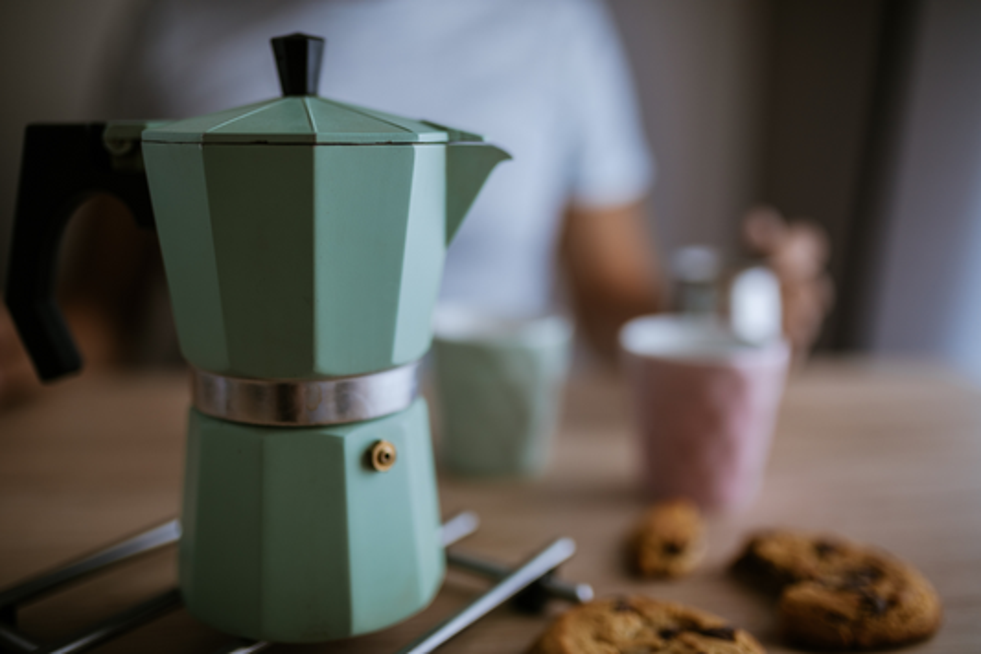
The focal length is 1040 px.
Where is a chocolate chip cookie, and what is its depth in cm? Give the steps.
Position in the image: (669, 540)
Opposite edges: (643, 575), (694, 503)
Apparent size = sqrt((694 - 643)**2 + (575 - 503)**2) = 88 px
Physical size ~ 3.7 cm
Distance = focal length * physical size / apparent size = 1040 * 3.7 / 88 = 43.7 cm
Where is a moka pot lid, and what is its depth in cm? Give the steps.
Position in the image: (302, 111)
Opposite edges: (148, 129), (479, 137)
Apparent size = sqrt((479 - 148)**2 + (137 - 129)**2) = 331 px
Physical size ~ 10.7 cm
Distance = focal length * physical size / apparent size = 1040 * 10.7 / 331 = 33.6 cm
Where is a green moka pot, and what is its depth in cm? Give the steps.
Position in the image: (282, 334)
Opposite edges: (276, 41), (348, 632)
Apparent size = sqrt((348 - 276)**2 + (632 - 41)**2) = 595 px
Physical size ~ 20.2 cm
Distance = focal length * physical size / apparent size = 1040 * 20.2 / 595 = 35.3 cm
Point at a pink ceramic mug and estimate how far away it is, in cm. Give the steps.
Position in the image: (702, 408)
Opposite edges: (680, 315), (727, 507)
Apparent size = sqrt((727 - 680)**2 + (507 - 315)**2) = 198 px
Physical size ~ 9.5 cm
Distance = focal length * physical size / apparent size = 1040 * 9.5 / 198 = 49.9 cm
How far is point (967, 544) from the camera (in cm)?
46.0
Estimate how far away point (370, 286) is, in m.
0.349
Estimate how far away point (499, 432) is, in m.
0.534
